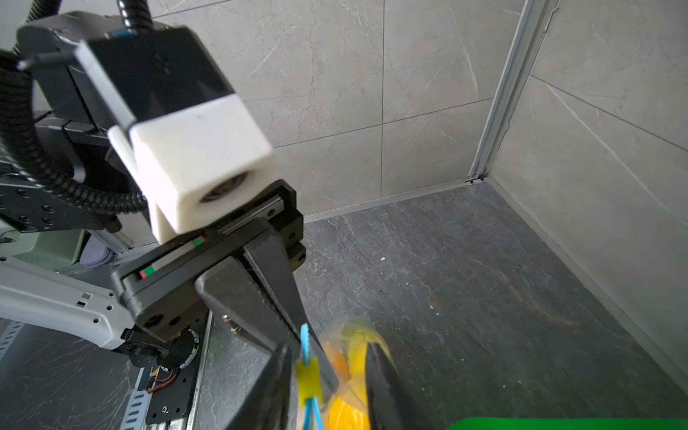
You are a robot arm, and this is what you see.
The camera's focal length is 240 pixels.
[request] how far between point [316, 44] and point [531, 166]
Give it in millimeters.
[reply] 516 mm
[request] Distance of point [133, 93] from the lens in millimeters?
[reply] 60 mm
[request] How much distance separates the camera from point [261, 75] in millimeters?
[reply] 460 mm
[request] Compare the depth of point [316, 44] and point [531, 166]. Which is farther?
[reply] point [531, 166]
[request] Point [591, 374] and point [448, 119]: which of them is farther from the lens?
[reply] point [448, 119]
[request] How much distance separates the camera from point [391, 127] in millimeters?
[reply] 563 mm
